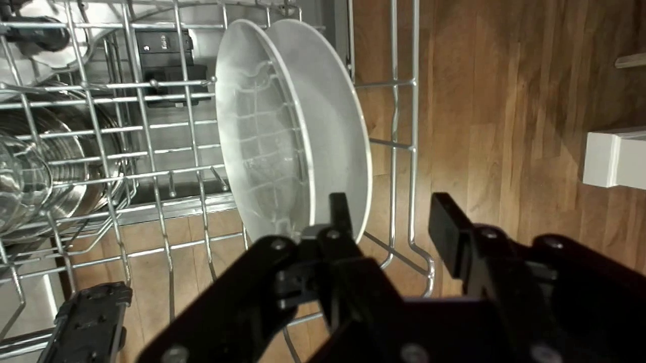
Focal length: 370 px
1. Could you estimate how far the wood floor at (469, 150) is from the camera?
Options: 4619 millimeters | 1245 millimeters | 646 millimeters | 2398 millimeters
1245 millimeters
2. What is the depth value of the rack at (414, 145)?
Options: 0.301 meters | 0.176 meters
0.301 meters
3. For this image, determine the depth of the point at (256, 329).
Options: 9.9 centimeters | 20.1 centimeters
9.9 centimeters
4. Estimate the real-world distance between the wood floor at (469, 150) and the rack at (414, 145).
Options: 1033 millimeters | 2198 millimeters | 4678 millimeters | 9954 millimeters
1033 millimeters
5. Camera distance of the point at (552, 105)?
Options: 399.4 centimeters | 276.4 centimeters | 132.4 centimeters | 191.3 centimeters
132.4 centimeters
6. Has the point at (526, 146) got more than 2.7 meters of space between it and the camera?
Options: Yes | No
No
